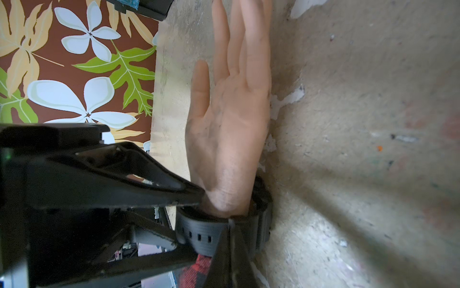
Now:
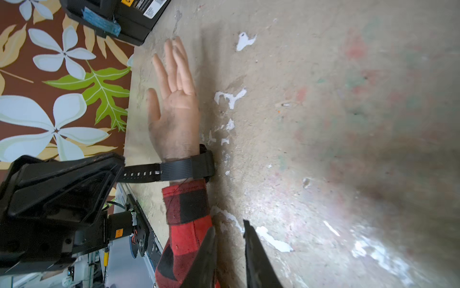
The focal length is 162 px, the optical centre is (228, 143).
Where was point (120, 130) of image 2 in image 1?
[147, 115]
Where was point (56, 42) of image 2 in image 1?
[82, 21]
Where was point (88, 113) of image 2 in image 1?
[116, 97]
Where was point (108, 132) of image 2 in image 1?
[136, 116]
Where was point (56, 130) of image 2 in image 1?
[88, 114]
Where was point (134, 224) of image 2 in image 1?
[156, 217]
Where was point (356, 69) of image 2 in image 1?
out of view
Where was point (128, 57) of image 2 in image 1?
[153, 34]
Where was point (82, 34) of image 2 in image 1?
[106, 10]
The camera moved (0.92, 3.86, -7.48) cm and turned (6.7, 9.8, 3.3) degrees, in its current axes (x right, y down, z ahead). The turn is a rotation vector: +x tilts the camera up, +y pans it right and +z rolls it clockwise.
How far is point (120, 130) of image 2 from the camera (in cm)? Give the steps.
In image 1: (147, 115)
Lens distortion: small
Corrected for the turn = (147, 115) rotated by (-6.7, -9.8, -3.3) degrees = (109, 138)
Shift in x = 109 - 120 = -11 px
Pixels from centre = 109 - 228 = -119 px
Depth = (focal length · move right - pixels from centre · move ahead) / shift = (162 · 0.92 - (-119) · (-7.48)) / (-11) = (149.04 - 890.12) / (-11) = -741.08 / (-11) = 67.4 cm
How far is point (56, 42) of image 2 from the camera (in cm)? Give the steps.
In image 1: (82, 21)
Lens distortion: small, but non-square pixels can throw off triangulation
Depth by eye ≈ 49.4 cm
